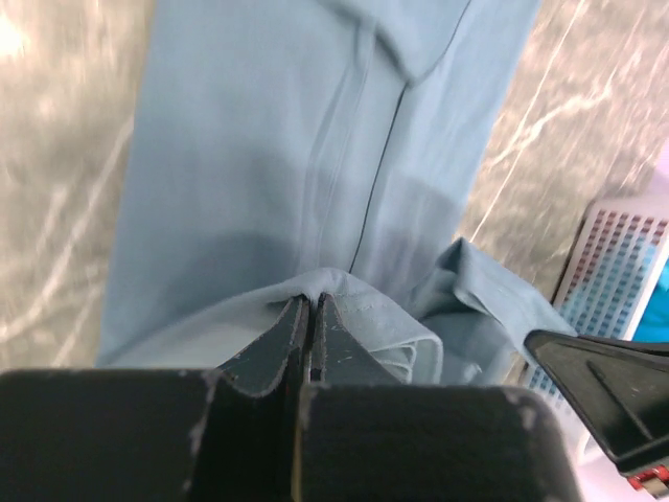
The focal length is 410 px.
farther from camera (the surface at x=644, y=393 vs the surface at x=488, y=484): the surface at x=644, y=393
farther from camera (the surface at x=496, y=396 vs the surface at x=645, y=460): the surface at x=645, y=460
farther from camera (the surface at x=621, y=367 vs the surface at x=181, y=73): the surface at x=621, y=367
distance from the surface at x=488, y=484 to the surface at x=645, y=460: 262 mm
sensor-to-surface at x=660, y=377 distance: 226 mm
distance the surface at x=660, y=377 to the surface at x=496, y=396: 263 mm
